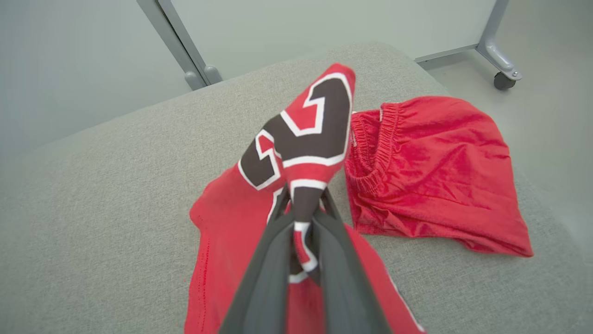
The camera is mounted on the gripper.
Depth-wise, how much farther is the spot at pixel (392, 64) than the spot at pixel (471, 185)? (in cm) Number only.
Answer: 17.5
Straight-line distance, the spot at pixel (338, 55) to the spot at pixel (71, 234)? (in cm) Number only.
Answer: 49.1
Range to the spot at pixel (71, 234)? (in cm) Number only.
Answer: 28.5
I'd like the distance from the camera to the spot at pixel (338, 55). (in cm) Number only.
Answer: 42.0
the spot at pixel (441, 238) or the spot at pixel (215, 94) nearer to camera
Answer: spot at pixel (441, 238)
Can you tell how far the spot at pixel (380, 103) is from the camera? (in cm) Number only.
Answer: 32.7
